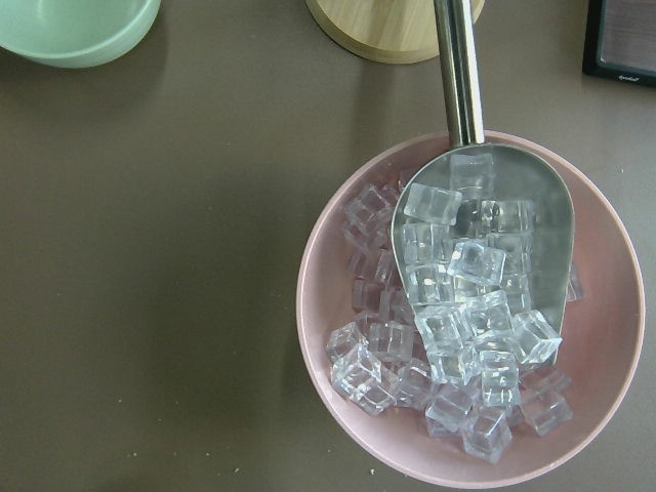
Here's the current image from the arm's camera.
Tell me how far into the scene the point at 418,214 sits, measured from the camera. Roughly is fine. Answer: The camera is separated from the point at 418,214 by 276 mm.
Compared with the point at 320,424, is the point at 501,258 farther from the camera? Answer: no
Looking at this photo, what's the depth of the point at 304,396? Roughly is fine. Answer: From where the picture was taken, the point at 304,396 is about 350 mm away.
